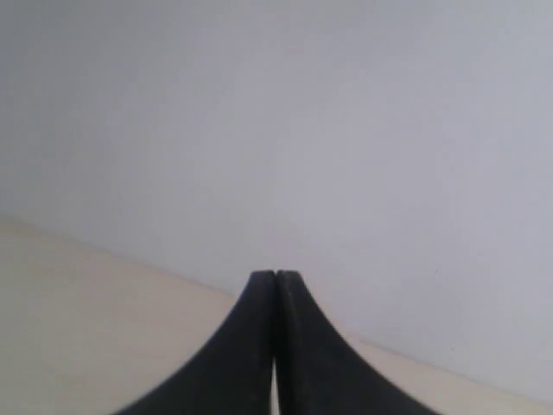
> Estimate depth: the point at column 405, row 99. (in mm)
The depth is 601 mm.
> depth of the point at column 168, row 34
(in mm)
Depth: 573 mm.
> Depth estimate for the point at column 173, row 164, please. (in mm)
Somewhere near 629 mm.
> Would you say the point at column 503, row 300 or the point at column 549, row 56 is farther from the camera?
The point at column 503, row 300.
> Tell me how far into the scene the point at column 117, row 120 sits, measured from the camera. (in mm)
Estimated at 608 mm.
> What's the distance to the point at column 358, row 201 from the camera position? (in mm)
It's 650 mm away.
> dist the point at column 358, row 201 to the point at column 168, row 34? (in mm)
Approximately 361 mm.
